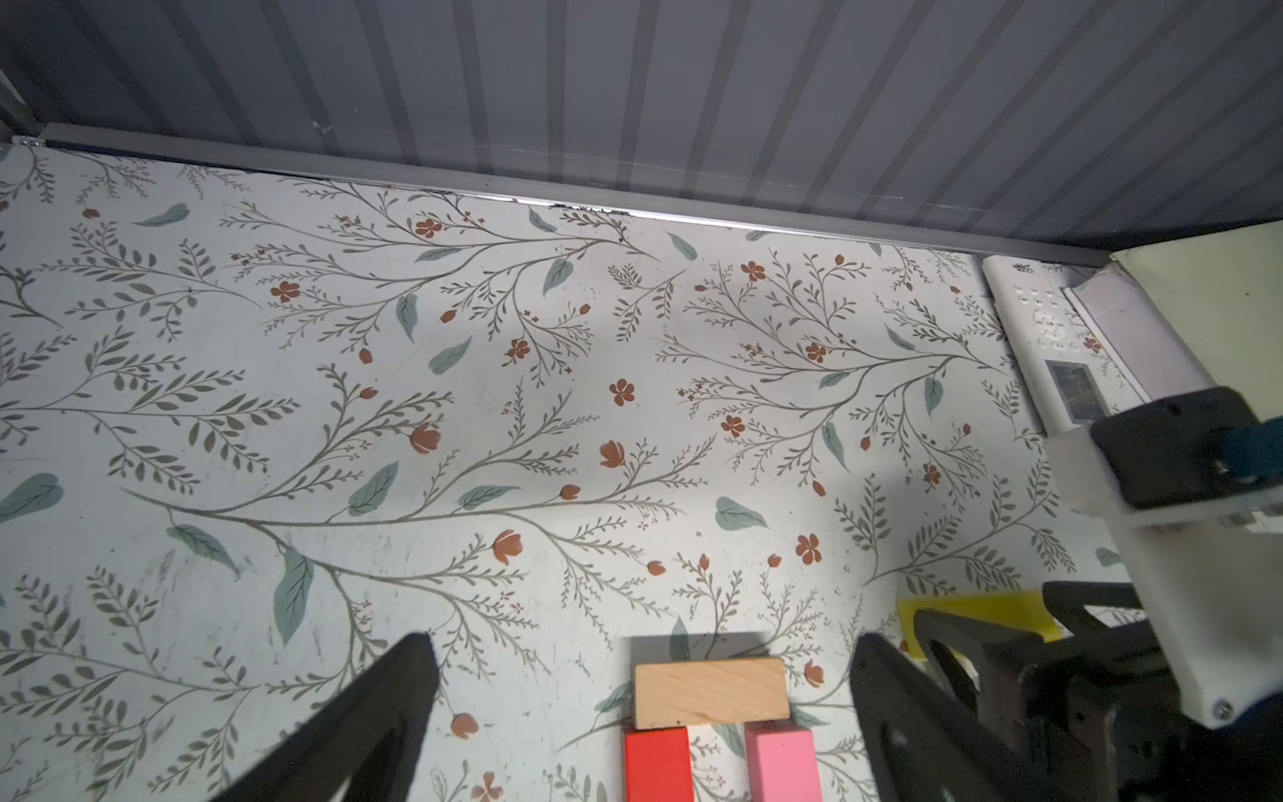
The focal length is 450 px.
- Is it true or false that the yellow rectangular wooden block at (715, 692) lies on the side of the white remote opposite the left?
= false
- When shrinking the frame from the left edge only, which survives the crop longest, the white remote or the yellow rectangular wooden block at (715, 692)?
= the white remote
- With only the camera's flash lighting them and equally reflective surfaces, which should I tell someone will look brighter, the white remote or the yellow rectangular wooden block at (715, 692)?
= the yellow rectangular wooden block
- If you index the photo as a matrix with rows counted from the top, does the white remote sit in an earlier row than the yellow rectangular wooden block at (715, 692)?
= yes
